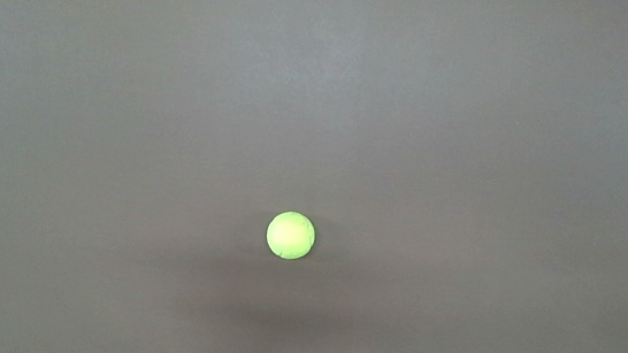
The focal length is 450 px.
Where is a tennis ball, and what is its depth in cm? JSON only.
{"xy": [291, 235], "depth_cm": 60.3}
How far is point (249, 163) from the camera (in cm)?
63.0
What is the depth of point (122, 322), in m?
0.691
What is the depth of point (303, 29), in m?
0.588
